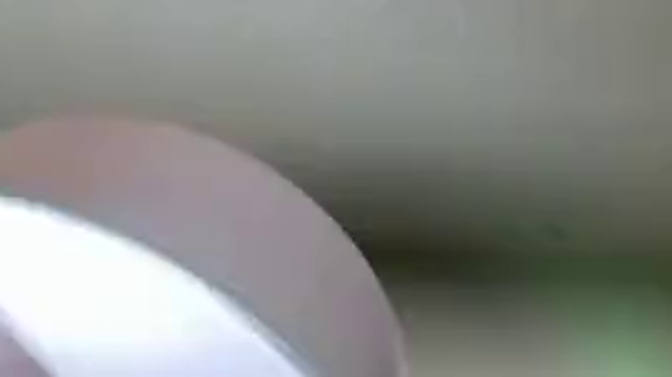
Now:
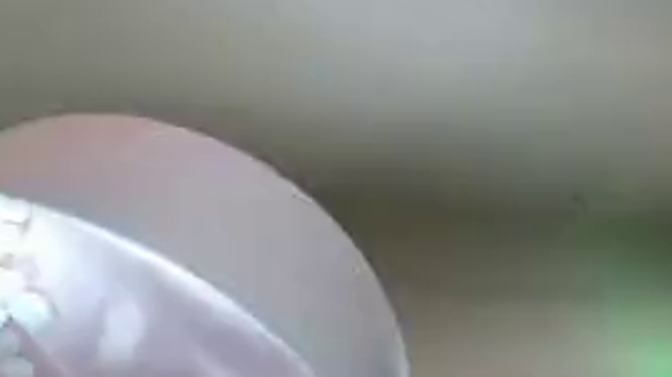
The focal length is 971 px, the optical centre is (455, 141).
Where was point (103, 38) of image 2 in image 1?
[102, 78]
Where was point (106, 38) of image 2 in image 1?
[104, 78]
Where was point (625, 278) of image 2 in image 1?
[605, 308]
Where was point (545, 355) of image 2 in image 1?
out of view
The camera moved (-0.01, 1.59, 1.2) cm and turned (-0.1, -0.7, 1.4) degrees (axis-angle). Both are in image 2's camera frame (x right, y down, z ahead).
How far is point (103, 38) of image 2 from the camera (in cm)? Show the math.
Same point in image 1: (102, 78)
Lens distortion: small
Corrected for the turn = (102, 78) rotated by (0.1, 0.7, -1.4) degrees = (114, 85)
Parallax in y = 85 - 38 = 47 px
Pixels from centre = 85 - 141 = -56 px
Depth = (focal length · move down - pixels from centre · move ahead) / parallax = (971 · 1.59 - (-56) · 1.2) / 47 = (1543.89 - (-67.2)) / 47 = 1611.09 / 47 = 34.3 cm
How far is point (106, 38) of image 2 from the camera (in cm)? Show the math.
Same point in image 1: (104, 78)
Lens distortion: small
Corrected for the turn = (104, 78) rotated by (0.1, 0.7, -1.4) degrees = (116, 85)
Parallax in y = 85 - 38 = 47 px
Pixels from centre = 85 - 141 = -56 px
Depth = (focal length · move down - pixels from centre · move ahead) / parallax = (971 · 1.59 - (-56) · 1.2) / 47 = (1543.89 - (-67.2)) / 47 = 1611.09 / 47 = 34.3 cm
